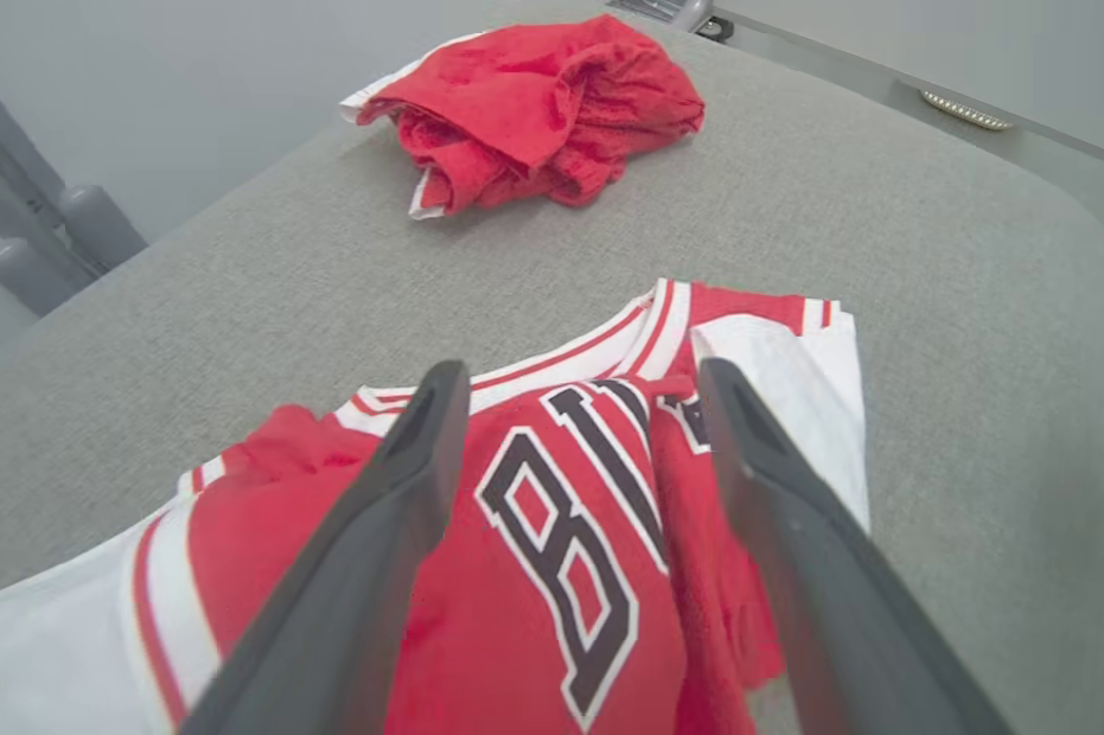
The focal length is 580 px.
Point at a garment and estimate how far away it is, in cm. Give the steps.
Location: (525, 108)
Edges: (423, 176), (658, 44)
Span in pixels = √((658 − 423)² + (176 − 44)²) = 270 px
Real span ≈ 14.4 cm
Depth = focal length × real span / span in pixels = 580 × 14.4 / 270 = 30.9 cm
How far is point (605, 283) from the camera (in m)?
0.291
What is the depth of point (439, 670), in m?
0.150
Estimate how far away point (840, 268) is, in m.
0.313
